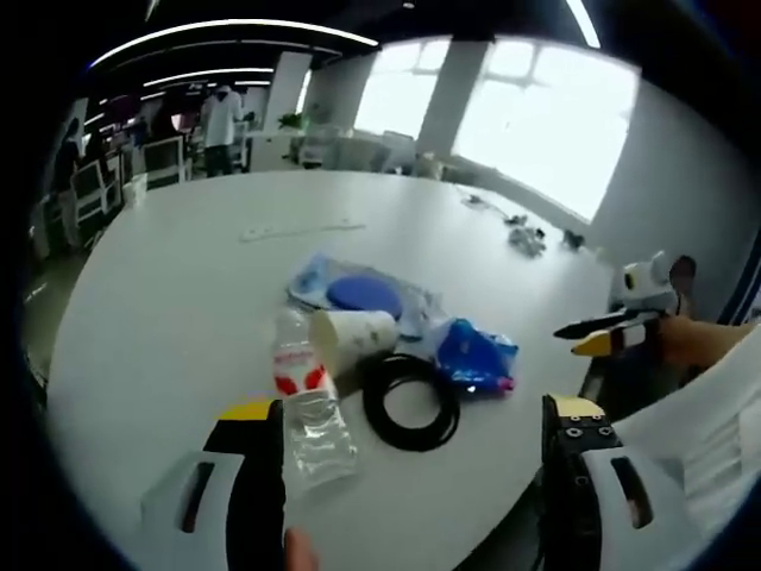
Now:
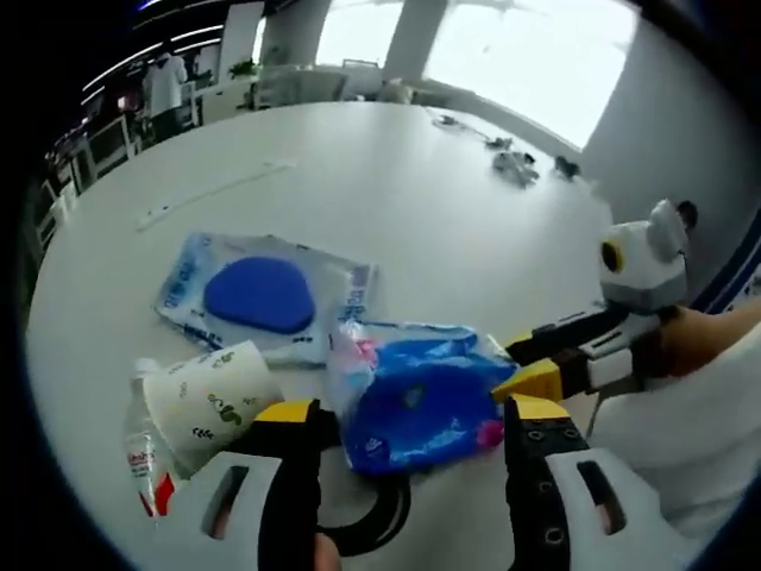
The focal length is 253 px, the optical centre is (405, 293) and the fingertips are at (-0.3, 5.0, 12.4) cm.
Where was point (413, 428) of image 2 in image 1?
[465, 366]
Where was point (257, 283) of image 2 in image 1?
[364, 290]
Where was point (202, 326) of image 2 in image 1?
[329, 307]
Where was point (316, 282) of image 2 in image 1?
[402, 297]
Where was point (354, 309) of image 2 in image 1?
[429, 312]
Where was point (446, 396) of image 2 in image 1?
[481, 355]
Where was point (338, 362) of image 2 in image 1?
[430, 328]
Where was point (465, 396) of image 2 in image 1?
[491, 359]
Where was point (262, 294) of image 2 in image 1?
[370, 297]
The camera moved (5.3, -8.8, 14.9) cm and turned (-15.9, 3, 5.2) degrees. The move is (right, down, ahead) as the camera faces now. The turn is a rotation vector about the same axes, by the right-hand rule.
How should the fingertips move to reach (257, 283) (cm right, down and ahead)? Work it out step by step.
In image 1: (364, 290)
Lens distortion: too large to triangulate
Depth: about 20.0 cm
Right of the camera: about -13.4 cm
Down from the camera: about -0.9 cm
Offset = (right, down, depth) - fingertips = (-13.4, -0.9, 20.0) - (-0.3, 5.0, 12.4) = (-13.1, -5.9, 7.6) cm
If I closed now, would that point be between the fingertips? no
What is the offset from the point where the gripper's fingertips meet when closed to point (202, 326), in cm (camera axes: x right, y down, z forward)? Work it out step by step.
In image 1: (329, 307)
Lens distortion: too large to triangulate
Depth: about 16.2 cm
Right of the camera: about -17.2 cm
Down from the camera: about 2.8 cm
Offset = (right, down, depth) - fingertips = (-17.2, 2.8, 16.2) - (-0.3, 5.0, 12.4) = (-16.9, -2.2, 3.8) cm
If I closed now, would that point be between the fingertips? no
